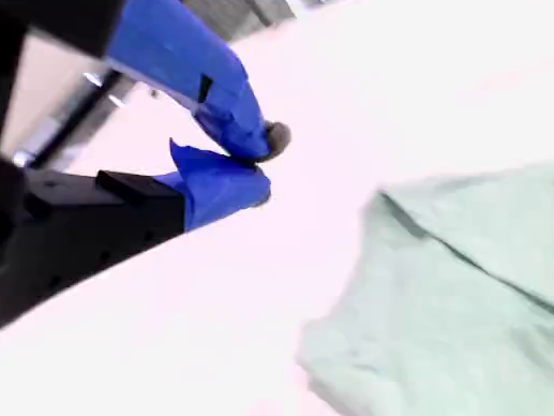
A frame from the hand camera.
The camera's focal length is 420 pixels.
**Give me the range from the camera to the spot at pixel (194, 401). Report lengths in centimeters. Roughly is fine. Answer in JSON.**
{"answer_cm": 26}

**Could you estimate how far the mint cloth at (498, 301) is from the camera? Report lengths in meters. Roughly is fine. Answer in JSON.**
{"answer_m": 0.18}

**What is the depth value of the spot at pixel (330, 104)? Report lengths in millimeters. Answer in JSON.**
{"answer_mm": 339}

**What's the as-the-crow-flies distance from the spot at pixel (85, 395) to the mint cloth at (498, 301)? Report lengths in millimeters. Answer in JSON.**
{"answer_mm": 326}

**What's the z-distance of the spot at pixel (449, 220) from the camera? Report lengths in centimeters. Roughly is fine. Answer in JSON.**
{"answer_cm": 21}

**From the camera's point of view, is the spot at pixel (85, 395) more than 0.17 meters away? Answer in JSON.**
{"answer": true}

